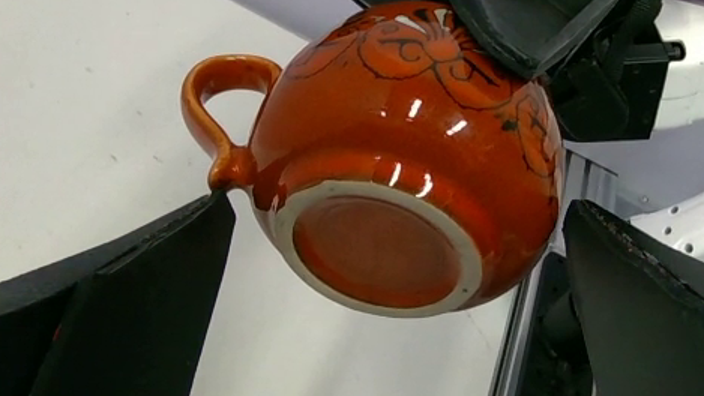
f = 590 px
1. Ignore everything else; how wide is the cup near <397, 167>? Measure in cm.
7.6 cm
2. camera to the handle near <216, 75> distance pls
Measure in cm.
17.5 cm
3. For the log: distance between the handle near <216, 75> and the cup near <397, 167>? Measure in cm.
8.2 cm
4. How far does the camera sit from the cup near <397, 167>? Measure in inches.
4.7 in
